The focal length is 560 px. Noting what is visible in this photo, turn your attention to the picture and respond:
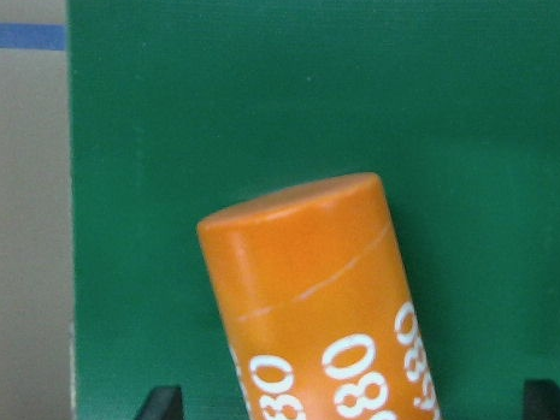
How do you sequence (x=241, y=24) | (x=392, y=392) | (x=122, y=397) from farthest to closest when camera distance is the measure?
(x=122, y=397) → (x=241, y=24) → (x=392, y=392)

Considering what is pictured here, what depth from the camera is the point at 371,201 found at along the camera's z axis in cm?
12.7

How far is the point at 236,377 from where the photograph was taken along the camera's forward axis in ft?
0.547

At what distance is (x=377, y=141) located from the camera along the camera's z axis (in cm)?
15.1

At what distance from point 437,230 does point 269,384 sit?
62mm

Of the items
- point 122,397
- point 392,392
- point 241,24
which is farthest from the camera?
point 122,397

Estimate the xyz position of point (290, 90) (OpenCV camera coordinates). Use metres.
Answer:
(0.003, -0.033, 0.151)

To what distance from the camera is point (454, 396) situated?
160 mm

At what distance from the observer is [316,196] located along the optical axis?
0.123 meters

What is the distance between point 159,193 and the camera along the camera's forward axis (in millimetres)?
160

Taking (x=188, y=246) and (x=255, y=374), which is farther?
(x=188, y=246)

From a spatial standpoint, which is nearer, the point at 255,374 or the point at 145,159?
the point at 255,374

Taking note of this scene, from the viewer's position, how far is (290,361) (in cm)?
12.6

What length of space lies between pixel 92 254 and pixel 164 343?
0.110 ft

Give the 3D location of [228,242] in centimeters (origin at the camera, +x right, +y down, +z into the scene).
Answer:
(-1.2, 0.7, 12.6)

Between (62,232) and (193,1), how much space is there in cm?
13.1

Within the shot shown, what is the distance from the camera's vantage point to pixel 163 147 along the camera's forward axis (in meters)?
0.158

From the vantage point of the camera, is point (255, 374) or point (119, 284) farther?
point (119, 284)

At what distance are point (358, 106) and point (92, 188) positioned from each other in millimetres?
79

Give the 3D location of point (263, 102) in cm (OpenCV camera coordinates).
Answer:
(-0.5, -3.0, 15.3)

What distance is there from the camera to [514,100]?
144mm

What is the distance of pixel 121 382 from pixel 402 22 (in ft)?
0.431

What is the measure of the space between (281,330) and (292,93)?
0.212 ft
